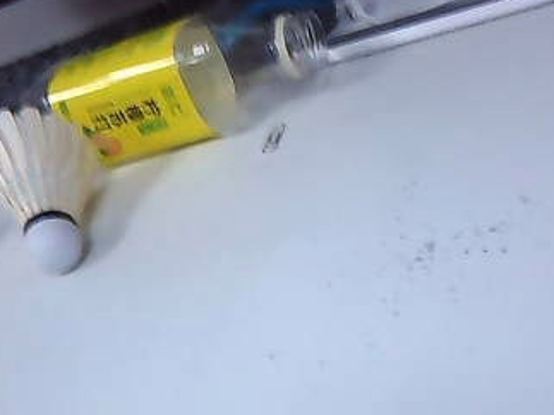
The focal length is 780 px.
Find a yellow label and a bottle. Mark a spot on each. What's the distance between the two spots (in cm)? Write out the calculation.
Yellow label: at (124, 91), depth ≈ 42.2 cm
Bottle: at (170, 86), depth ≈ 41.2 cm
Offset in the image plane ≈ 2.7 cm
Depth offset = 42.2 - 41.2 = 1.0 cm
Straight-line distance = sqrt(offset in the image plane^2 + depth offset^2) = sqrt(2.7^2 + 1.0^2) = 2.9 cm
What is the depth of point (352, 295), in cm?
27.8
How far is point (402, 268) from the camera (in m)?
0.279
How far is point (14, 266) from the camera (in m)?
0.413
